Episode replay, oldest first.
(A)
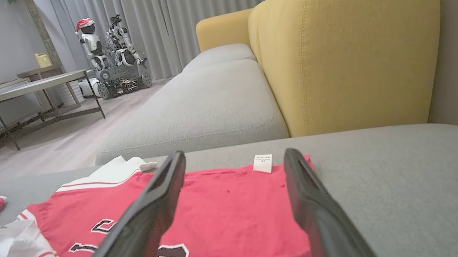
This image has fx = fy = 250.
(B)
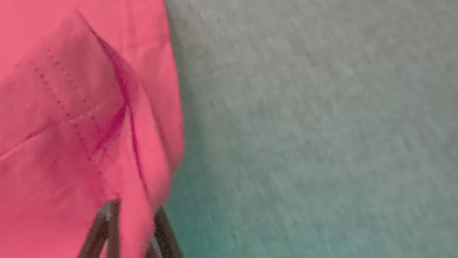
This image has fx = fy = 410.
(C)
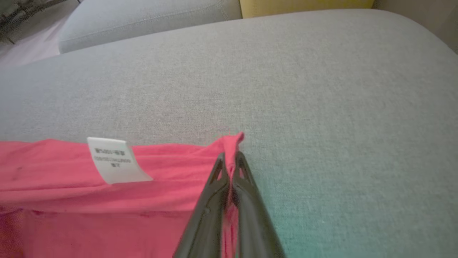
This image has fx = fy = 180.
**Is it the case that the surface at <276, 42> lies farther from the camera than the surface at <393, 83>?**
yes

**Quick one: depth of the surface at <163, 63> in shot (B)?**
around 0.5 ft

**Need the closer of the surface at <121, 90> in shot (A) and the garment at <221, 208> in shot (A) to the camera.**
the garment at <221, 208> in shot (A)

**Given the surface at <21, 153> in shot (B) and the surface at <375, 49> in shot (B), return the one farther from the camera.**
the surface at <375, 49> in shot (B)

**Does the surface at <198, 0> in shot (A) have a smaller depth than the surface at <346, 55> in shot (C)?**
no

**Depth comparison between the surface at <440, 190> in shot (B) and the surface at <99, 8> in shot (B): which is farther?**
the surface at <99, 8> in shot (B)

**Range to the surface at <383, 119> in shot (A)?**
around 1.8 ft

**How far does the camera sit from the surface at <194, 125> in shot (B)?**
around 0.5 ft

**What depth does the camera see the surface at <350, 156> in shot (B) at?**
around 0.4 ft

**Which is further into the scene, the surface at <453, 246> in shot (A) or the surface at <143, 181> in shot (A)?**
the surface at <143, 181> in shot (A)

